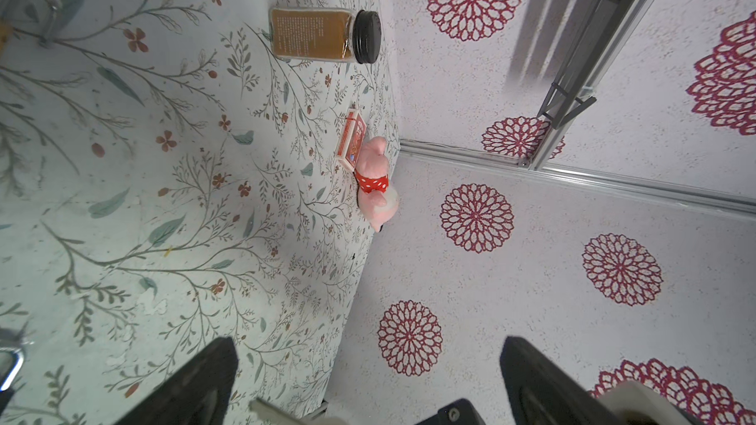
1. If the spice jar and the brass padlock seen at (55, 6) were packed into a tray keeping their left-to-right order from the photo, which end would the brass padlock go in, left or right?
Left
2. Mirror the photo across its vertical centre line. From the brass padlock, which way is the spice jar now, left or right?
Left
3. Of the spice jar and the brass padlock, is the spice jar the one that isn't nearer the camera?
Yes
